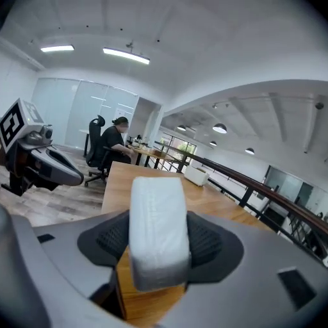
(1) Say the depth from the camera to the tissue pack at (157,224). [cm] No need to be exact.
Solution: Approximately 7 cm.
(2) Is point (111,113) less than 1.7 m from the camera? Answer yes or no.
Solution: no
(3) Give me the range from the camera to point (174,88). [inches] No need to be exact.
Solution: Around 128 in.
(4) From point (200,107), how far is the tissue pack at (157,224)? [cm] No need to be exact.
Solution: Roughly 551 cm in a straight line.
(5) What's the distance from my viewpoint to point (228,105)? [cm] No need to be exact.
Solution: It's about 322 cm away.
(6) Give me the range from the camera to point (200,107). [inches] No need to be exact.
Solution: It's roughly 172 in from the lens.
